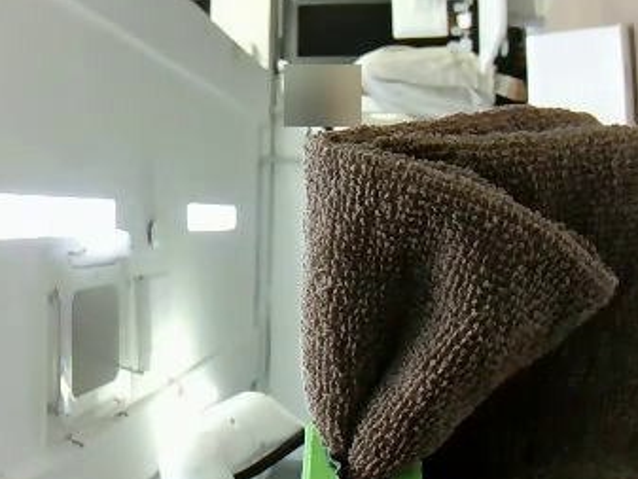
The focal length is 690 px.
What's the camera's distance to the cloth @ (519, 294) in cm? Leave out the unit. 11
Work out whether the point at (167, 294) or the point at (531, 48) is the more distant one. point at (167, 294)
What is the direct line distance between the point at (438, 218) and the cloth @ (519, 294) in cm? Leave out the unit. 2
From where this photo was taken, how far away is the point at (407, 169) in cm? Leave out the unit. 11
Report the point-to-point distance between the point at (531, 48) and the point at (438, 10). Measure in cm. Leave out the unit. 469
depth of the point at (319, 317)
Measure in cm. Leave out the unit. 12
depth of the point at (0, 354)
Measure in cm. Leave out the unit. 249
Is it more than 7 cm from the camera to the point at (438, 218)? (yes/no) yes
